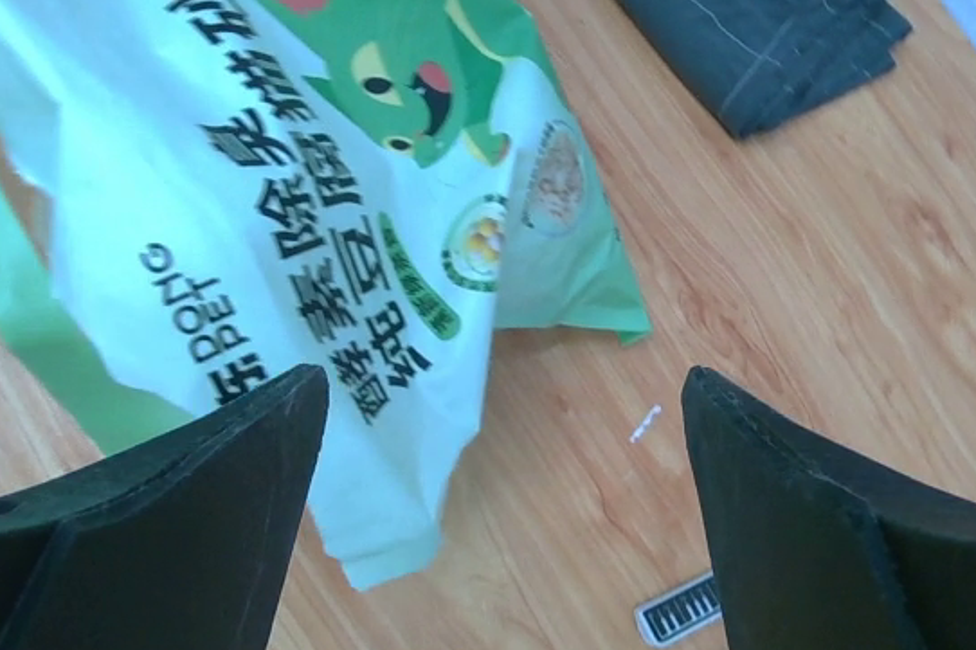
Operator: Q: how far are the fingertips from the green-and-white litter bag at pixel 299,144?
Robot: 0.118 m
